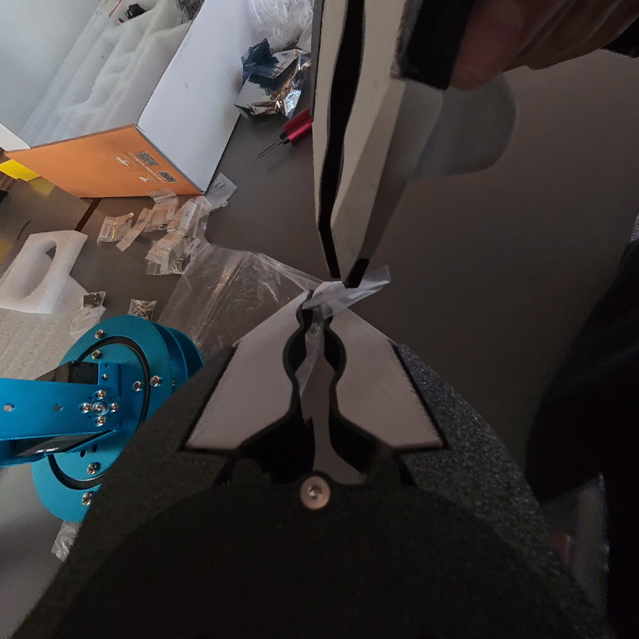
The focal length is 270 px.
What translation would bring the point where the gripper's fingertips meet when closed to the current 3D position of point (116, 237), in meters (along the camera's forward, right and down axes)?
(0.196, -0.264, -0.092)

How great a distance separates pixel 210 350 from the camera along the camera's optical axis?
0.242 m

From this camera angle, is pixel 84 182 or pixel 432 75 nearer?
pixel 432 75

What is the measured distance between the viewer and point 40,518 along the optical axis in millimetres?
254

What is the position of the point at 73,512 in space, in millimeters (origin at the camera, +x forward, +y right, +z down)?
(149, -137, 108)

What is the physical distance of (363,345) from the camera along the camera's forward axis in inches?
3.77

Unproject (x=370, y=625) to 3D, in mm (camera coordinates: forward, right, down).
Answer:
(38, 7, 43)

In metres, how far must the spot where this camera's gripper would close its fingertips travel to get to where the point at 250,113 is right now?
0.290

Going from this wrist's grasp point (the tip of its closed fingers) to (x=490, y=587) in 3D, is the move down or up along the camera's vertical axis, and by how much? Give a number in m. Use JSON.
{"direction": "down", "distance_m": 0.055}

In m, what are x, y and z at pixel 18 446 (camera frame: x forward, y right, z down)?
(0.143, -0.160, 0.068)

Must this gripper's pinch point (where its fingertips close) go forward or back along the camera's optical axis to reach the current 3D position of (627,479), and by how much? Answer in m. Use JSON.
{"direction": "back", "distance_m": 0.045}

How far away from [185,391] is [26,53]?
22.20 inches

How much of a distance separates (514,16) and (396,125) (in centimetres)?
3.7

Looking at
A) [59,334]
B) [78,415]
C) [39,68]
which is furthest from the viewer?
[39,68]

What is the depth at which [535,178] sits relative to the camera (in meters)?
0.187

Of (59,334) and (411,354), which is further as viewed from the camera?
(59,334)

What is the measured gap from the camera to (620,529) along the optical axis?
0.357 ft

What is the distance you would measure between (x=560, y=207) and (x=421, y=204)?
8.8 cm

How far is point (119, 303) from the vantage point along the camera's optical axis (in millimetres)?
309

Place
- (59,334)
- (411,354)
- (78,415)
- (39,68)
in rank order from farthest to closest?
1. (39,68)
2. (59,334)
3. (78,415)
4. (411,354)

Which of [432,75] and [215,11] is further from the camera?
[215,11]

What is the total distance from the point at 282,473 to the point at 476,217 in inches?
8.99

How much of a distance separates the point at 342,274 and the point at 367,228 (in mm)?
23

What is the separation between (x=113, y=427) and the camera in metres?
0.149

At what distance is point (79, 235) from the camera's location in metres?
0.367

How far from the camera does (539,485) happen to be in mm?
138

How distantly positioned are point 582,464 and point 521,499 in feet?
0.359
